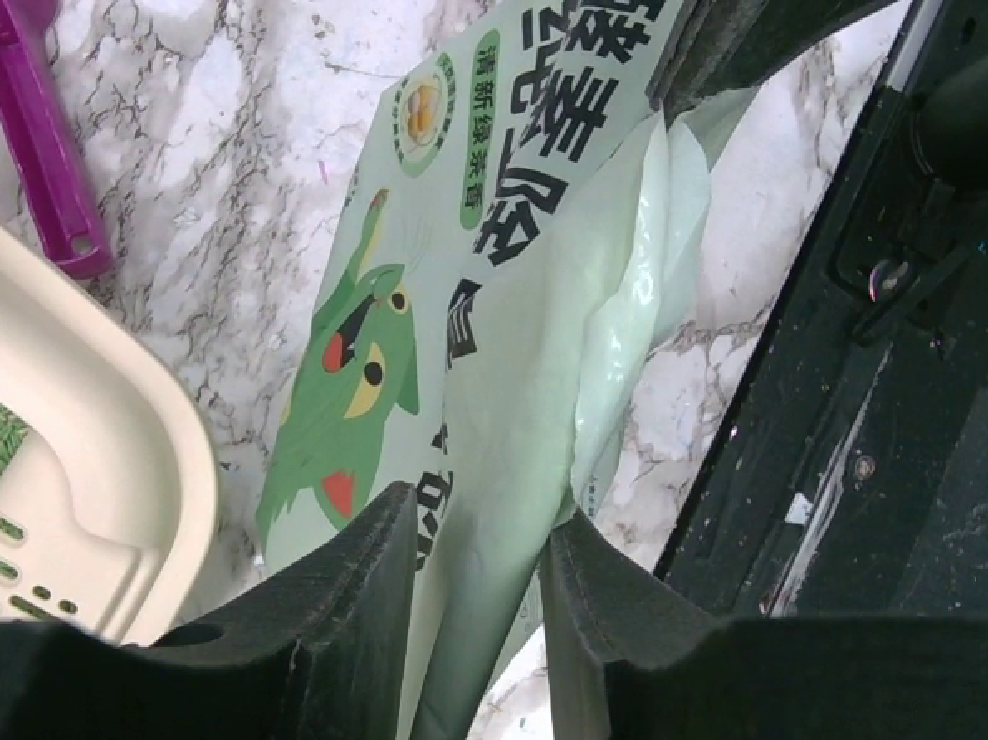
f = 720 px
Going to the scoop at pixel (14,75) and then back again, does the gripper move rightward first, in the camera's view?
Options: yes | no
no
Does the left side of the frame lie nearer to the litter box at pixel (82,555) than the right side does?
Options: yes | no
yes
